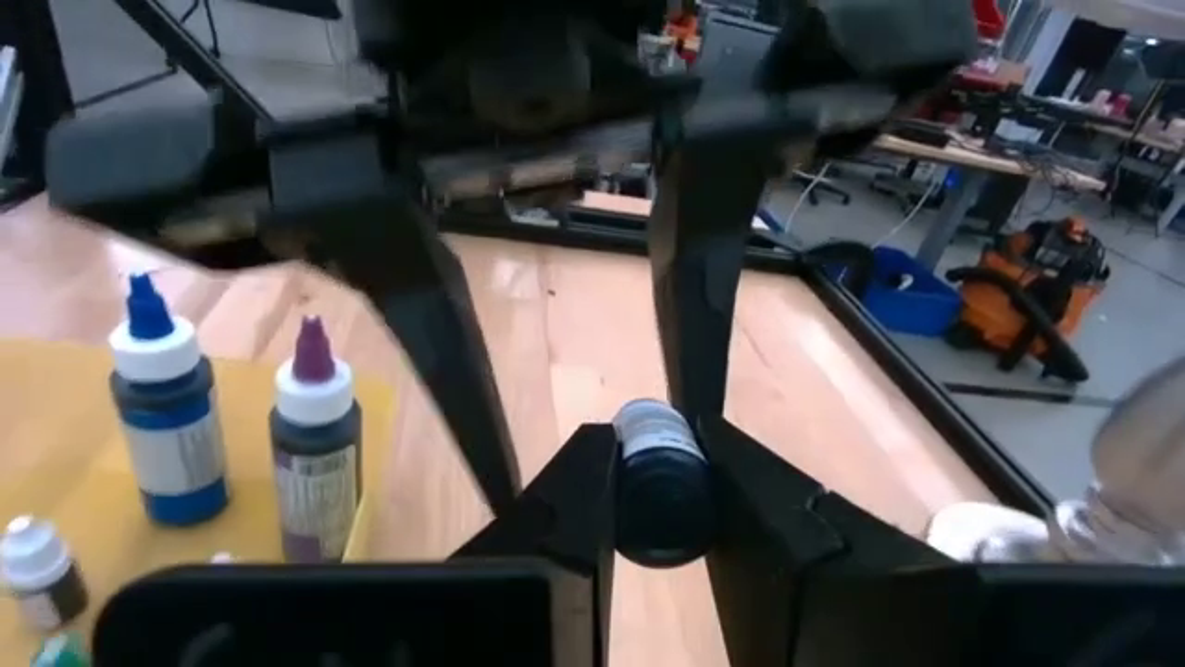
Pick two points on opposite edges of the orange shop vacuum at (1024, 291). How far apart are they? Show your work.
Physical size ≈ 63.3 cm
Edges: (1011, 370), (1037, 222)
Apparent size = √((1037 − 1011)² + (370 − 222)²) = 150 px
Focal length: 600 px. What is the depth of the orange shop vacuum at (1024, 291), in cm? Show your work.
Distance = focal length × physical size / apparent size = 600 × 63.3 / 150 = 253.2 cm
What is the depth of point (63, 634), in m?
0.219
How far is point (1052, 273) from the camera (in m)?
2.328
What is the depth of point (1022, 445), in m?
2.064
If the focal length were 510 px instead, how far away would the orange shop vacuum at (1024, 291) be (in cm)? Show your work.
Distance = focal length × physical size / apparent size = 510 × 63.3 / 150 = 215.2 cm
